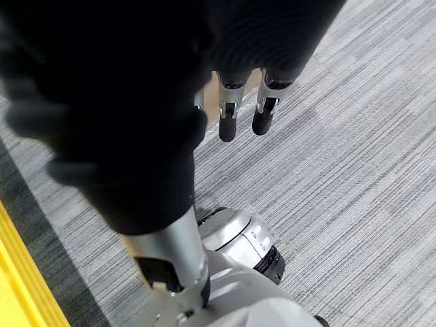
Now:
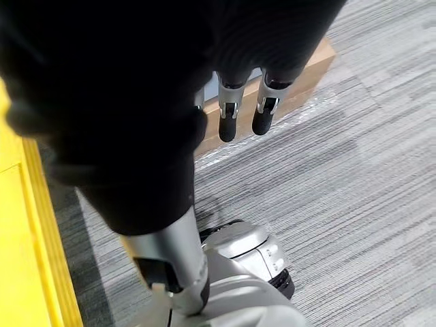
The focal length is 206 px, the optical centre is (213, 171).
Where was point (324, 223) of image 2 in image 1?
[301, 193]
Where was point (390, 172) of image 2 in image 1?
[351, 131]
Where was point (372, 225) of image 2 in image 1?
[345, 184]
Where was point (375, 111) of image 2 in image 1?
[327, 76]
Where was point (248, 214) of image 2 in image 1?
[229, 200]
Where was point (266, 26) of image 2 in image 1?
on the gripper
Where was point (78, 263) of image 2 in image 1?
[64, 289]
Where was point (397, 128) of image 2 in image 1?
[350, 89]
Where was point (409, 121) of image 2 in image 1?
[360, 80]
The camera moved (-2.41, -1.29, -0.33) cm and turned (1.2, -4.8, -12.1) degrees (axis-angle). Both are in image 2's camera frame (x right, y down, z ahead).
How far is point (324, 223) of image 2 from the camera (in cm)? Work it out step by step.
Match in image 1: (301, 193)
Lens distortion: small
With the camera's turn undone = (301, 193) rotated by (-1.2, 4.8, 12.1) degrees = (315, 219)
Shift in x = 315 - 324 = -9 px, too small to triangulate
Depth ≈ 53.1 cm
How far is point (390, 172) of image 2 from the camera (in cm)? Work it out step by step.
Match in image 1: (351, 131)
Lens distortion: small
With the camera's turn undone = (351, 131) rotated by (-1.2, 4.8, 12.1) degrees = (382, 166)
Shift in x = 382 - 390 = -8 px, too small to triangulate
Depth ≈ 55.2 cm
